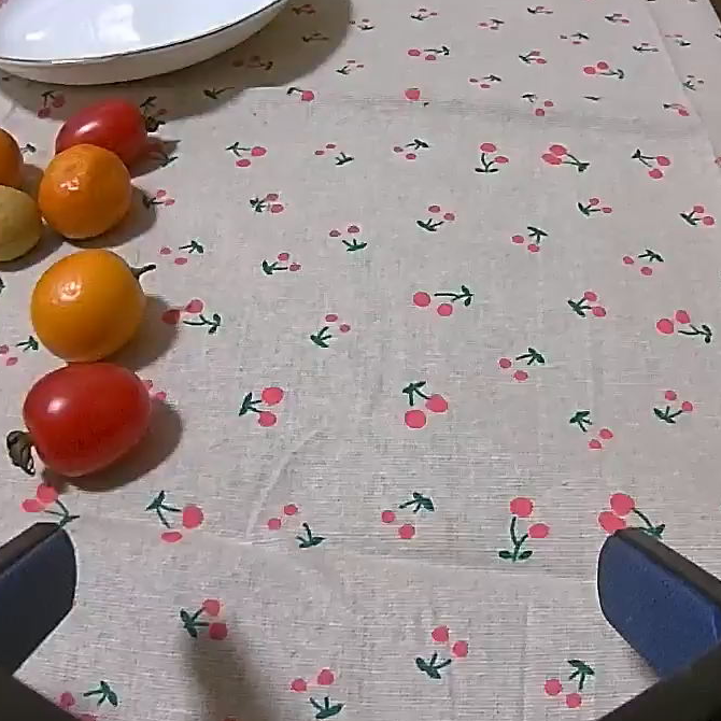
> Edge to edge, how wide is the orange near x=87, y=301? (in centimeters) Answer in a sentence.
The breadth of the orange near x=87, y=301 is about 3.5 cm.
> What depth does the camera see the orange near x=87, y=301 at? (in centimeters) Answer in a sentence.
From the viewpoint of this photo, the orange near x=87, y=301 is 23.0 cm away.
